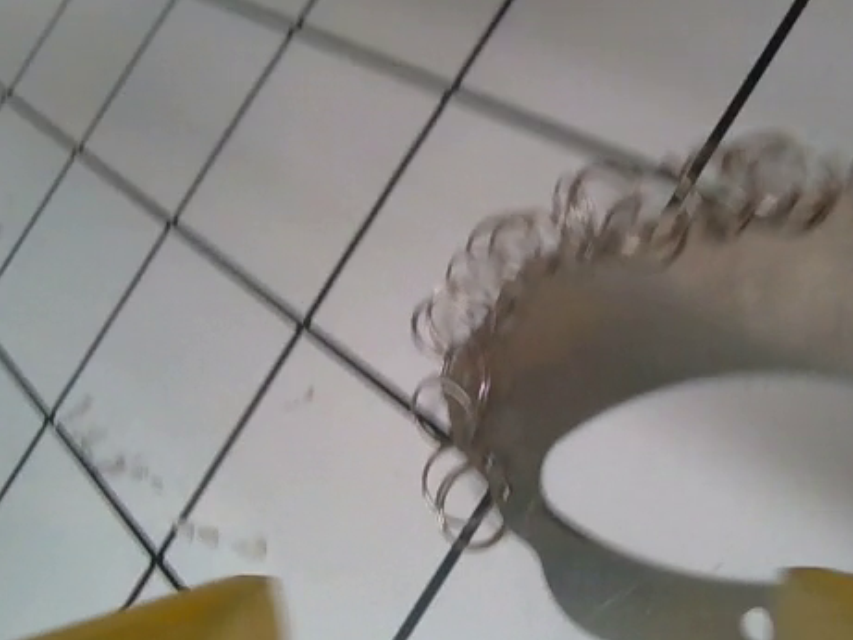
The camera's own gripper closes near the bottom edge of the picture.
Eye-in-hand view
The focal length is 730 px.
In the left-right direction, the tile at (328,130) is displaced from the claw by 7.4 cm left.
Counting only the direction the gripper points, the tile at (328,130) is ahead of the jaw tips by 22.5 cm.
